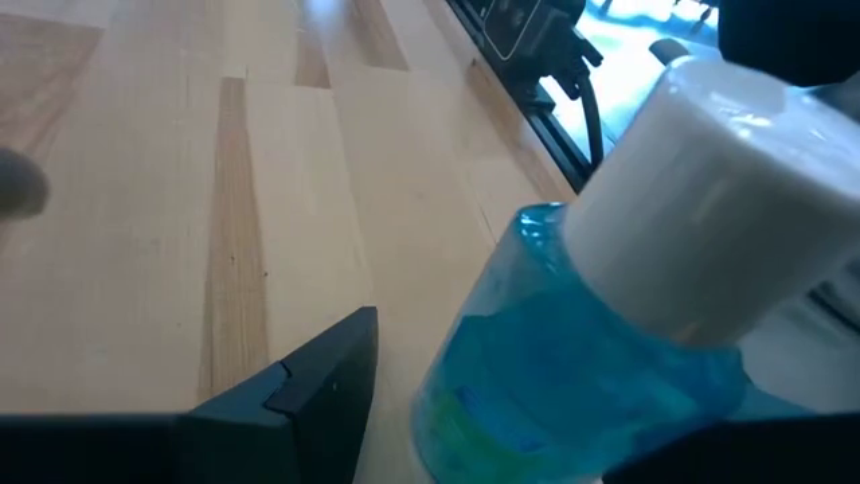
How far off is the white cap at pixel <715, 202> from the hand's fingertips?
0.071 metres.
